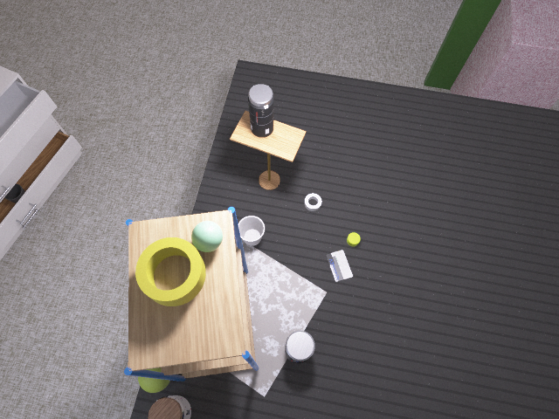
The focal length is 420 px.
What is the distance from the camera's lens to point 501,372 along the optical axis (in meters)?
1.138

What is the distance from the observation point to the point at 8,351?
1815 mm

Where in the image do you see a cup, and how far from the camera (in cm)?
(251, 230), 128.8 cm

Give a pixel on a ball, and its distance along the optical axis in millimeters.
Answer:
(207, 236), 737 millimeters

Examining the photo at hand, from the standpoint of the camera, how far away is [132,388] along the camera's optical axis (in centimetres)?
176.1

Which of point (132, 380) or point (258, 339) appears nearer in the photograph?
point (258, 339)

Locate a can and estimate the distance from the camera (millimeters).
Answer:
(299, 346), 1052 millimeters

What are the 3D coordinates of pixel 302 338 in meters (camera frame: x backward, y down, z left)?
(-1.061, 0.324, -0.058)

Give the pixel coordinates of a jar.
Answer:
[261, 110]

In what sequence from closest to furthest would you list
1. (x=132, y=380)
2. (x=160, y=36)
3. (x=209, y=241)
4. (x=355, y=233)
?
(x=209, y=241) → (x=355, y=233) → (x=132, y=380) → (x=160, y=36)

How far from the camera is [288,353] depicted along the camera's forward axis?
3.438 ft

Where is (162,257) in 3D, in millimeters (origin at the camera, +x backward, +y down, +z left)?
(-763, 86, 213)

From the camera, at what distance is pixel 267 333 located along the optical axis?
1.171 m

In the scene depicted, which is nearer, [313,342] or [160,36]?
[313,342]

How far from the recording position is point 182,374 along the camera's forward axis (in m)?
1.111

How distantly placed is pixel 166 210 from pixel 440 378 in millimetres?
1445

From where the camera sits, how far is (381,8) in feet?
8.673

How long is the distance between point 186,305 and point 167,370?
0.254m

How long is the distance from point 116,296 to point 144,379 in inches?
37.40

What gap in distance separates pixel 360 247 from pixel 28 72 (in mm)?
2221

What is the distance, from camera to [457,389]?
1119mm
